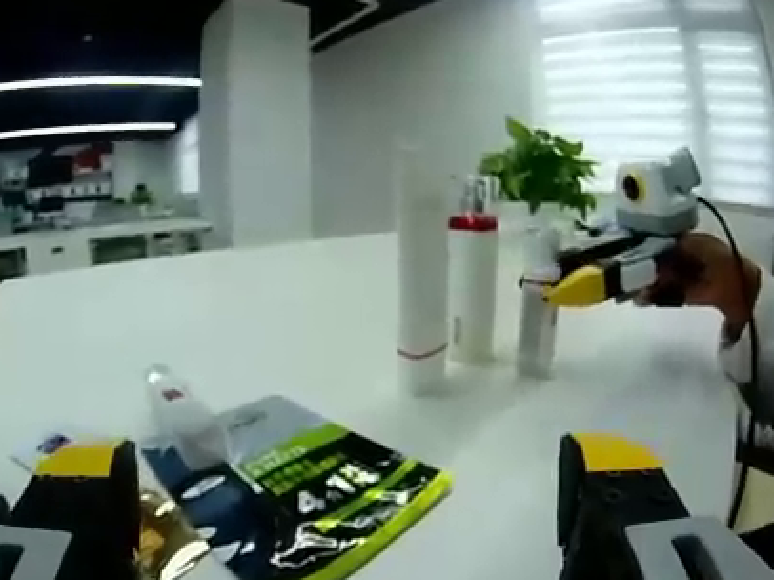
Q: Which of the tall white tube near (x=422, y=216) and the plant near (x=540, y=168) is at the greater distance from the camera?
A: The plant is more distant.
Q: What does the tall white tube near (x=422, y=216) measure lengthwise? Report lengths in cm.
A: Approximately 16.0 centimeters.
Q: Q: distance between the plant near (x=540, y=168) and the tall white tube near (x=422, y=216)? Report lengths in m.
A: Close to 0.867 meters.
